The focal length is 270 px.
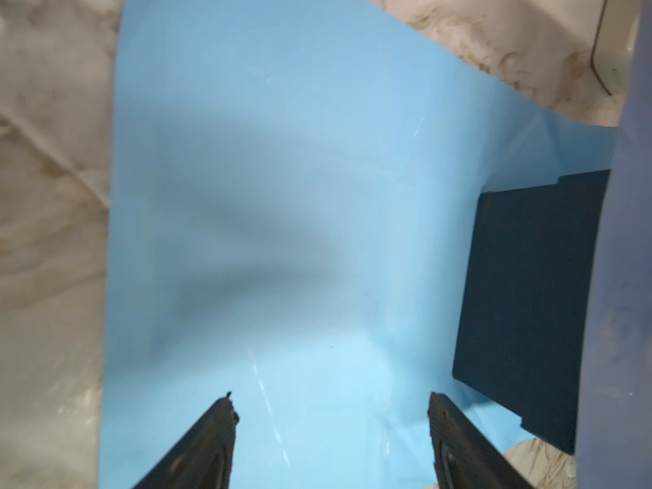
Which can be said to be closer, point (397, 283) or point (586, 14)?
point (397, 283)

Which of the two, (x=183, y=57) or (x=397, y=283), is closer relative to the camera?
(x=183, y=57)

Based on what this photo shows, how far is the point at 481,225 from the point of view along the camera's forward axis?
19.2 centimetres

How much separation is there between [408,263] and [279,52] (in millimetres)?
127

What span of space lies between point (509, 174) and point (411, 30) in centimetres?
12.2

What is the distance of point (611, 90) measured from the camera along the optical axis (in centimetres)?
25.2

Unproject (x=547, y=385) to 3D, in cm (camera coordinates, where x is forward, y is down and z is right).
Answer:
(13.9, 7.0, 11.8)

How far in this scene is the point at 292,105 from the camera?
0.137 meters

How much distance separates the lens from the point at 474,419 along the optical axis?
0.691ft

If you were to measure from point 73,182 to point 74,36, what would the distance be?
0.158 ft

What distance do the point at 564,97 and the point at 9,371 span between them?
37.9 cm

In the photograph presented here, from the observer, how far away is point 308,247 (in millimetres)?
144

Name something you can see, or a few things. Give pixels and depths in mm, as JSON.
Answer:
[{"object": "squarish dark navy gift box", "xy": [527, 296], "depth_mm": 158}, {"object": "large thin blue paper", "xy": [285, 212], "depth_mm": 138}]

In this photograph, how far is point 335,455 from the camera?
0.518 feet

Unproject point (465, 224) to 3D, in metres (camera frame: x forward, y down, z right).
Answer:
(0.193, -0.013, 0.100)

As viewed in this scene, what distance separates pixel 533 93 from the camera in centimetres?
21.5

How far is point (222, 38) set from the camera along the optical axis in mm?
123

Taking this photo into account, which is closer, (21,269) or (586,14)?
(21,269)
